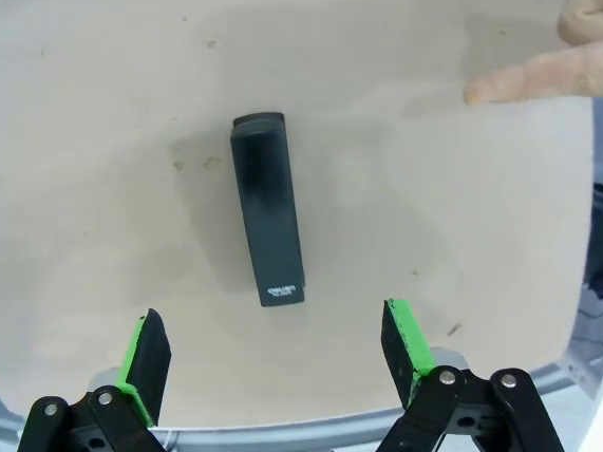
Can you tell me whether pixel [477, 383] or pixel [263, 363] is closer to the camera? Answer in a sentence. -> In this photo, of pixel [477, 383] and pixel [263, 363], the one closer to the camera is pixel [477, 383].
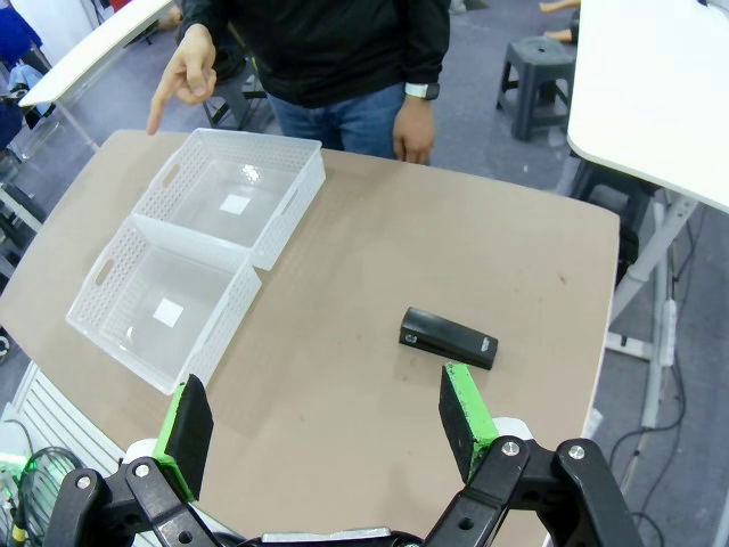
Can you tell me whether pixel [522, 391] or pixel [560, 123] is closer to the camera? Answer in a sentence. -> In this photo, of pixel [522, 391] and pixel [560, 123], the one closer to the camera is pixel [522, 391].
